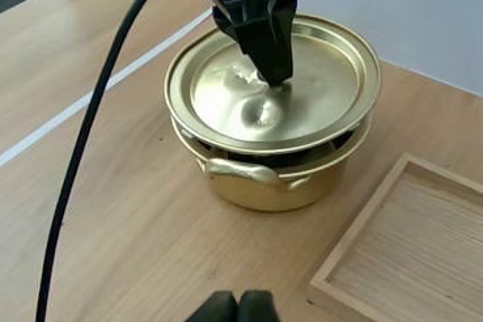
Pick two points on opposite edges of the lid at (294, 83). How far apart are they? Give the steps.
Actual span ≈ 16.9 cm
Edges: (167, 105), (379, 69)
Span in the image = √((379 - 167)² + (105 - 69)²) = 215 px
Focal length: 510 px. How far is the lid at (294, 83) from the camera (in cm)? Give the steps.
Depth = focal length × actual span / span in the image = 510 × 16.9 / 215 = 40.1 cm
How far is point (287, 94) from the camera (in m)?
0.394
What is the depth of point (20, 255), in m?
0.398
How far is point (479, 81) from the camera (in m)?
0.537
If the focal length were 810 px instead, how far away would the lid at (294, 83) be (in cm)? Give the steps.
Depth = focal length × actual span / span in the image = 810 × 16.9 / 215 = 63.7 cm
